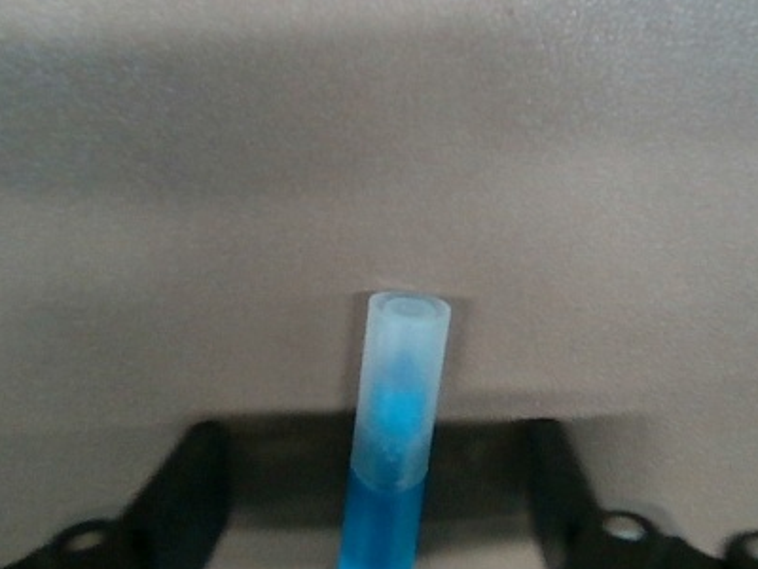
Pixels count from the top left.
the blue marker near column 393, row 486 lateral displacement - right: 0.2 inches
